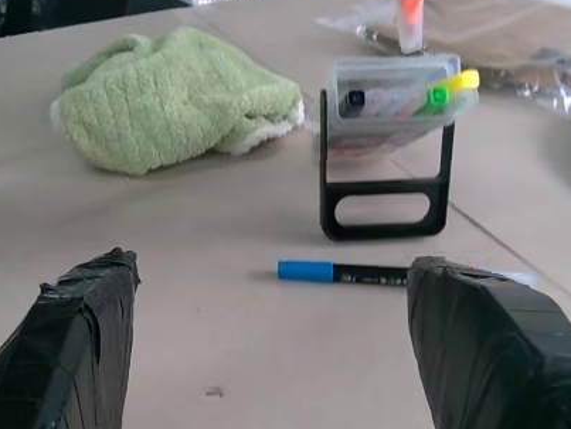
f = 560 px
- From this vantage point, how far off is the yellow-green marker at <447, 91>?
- 28.9cm
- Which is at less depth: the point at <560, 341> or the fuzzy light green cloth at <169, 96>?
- the point at <560, 341>
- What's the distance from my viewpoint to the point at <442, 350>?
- 8.9cm
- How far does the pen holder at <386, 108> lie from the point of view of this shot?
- 29.9cm
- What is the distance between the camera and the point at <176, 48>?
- 42.8cm
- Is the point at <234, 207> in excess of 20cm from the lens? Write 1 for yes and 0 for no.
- 1
